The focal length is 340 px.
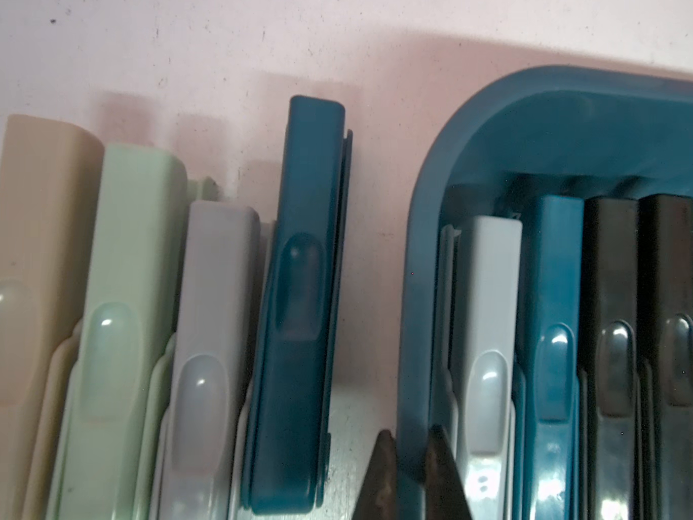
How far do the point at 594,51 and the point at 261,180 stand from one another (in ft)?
0.610

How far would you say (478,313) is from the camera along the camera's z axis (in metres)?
0.124

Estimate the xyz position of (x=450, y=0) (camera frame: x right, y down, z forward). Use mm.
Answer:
(53, -123, 167)

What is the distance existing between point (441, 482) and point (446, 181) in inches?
2.74

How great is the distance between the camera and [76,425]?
0.115 metres

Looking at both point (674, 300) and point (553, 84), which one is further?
point (674, 300)

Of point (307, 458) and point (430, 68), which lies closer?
point (307, 458)

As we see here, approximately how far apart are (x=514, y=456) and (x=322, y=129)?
0.138 metres

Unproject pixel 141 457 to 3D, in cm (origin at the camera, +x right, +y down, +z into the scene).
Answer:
(-6.3, 5.8, 11.8)

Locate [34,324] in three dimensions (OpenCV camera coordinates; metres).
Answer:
(-0.092, 0.018, 0.117)

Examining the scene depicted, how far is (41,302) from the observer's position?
4.65 inches

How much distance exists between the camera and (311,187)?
0.124m

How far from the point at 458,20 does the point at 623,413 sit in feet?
0.613

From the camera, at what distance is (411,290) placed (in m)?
0.091

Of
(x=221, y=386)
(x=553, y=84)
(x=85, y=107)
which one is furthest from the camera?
(x=85, y=107)

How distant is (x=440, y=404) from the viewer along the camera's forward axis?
127mm

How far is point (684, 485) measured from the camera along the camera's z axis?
0.393ft

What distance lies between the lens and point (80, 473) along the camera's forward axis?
11.4 centimetres

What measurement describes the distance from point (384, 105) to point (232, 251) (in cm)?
9.5

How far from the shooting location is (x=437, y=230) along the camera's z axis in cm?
9.2

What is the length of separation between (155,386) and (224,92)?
0.373ft

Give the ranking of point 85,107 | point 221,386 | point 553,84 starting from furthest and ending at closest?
point 85,107, point 221,386, point 553,84

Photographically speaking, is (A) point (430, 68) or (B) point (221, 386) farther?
(A) point (430, 68)
